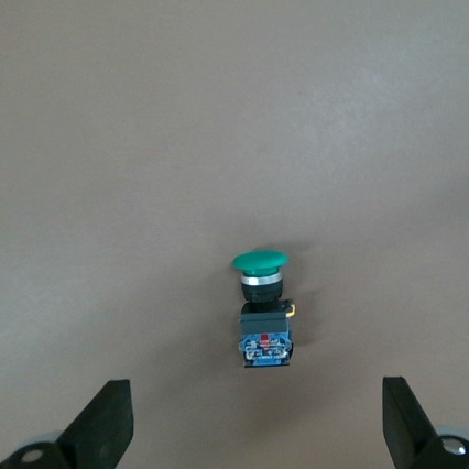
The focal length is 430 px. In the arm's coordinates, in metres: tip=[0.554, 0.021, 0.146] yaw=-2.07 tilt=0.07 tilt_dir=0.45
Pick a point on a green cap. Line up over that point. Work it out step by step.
Green cap: at (262, 262)
Spot straight below the gripper: (280, 299)
Gap right in the image ~ -0.010 m
Gap up in the image ~ 0.029 m
Image right, in the arm's axes = (cos(yaw), sin(yaw)) = (cos(-2.07), sin(-2.07)) = (-0.479, -0.878)
Image up, in the arm's axes = (-sin(yaw), cos(yaw)) = (0.878, -0.479)
Move = gap right * image right + gap up * image up = -0.010 * (-0.479, -0.878) + 0.029 * (0.878, -0.479) = (0.030, -0.005) m
Target = tip + move = (0.554, 0.021) + (0.030, -0.005) = (0.584, 0.016) m
Length of the move = sqrt(0.030**2 + (-0.005)**2) = 0.030 m
Lined up already (within 0.02 m)? 0.030 >= 0.02, so no
